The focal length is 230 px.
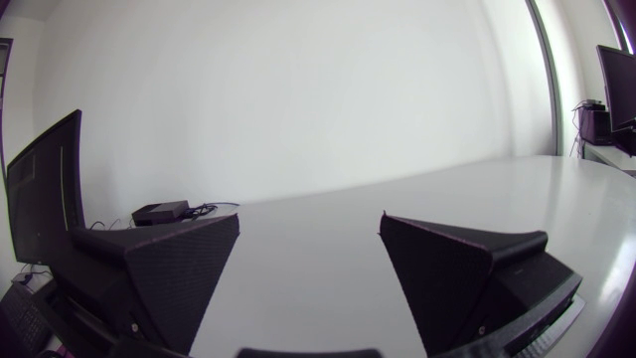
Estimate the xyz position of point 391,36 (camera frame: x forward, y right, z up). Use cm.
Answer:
(70.6, 31.1, 46.5)

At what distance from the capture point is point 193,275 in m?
0.065

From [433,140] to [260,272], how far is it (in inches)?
29.40

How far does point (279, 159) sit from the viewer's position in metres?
0.788

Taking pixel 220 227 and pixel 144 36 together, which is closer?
pixel 220 227

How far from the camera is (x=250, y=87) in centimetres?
74.6

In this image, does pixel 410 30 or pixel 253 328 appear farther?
pixel 410 30

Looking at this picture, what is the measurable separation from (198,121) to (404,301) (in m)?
0.825

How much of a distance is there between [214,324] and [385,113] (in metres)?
0.771

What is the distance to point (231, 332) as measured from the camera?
23.4cm

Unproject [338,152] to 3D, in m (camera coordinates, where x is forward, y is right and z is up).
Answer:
(0.780, 0.108, 0.031)

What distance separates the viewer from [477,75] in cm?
71.5

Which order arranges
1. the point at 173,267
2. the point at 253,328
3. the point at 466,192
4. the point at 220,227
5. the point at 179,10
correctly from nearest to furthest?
the point at 173,267, the point at 220,227, the point at 253,328, the point at 466,192, the point at 179,10

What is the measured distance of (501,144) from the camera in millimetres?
761

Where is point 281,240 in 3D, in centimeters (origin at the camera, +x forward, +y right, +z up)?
(50.1, -5.9, -18.2)

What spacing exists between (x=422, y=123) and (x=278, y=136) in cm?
53.3

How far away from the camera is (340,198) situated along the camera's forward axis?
28.08 inches

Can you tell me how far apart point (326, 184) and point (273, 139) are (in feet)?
0.798

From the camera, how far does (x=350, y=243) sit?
439mm

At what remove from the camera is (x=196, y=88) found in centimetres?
74.4

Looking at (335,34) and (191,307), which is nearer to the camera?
(191,307)

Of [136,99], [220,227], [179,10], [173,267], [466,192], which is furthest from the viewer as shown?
[136,99]

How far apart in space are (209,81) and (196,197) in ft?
1.485
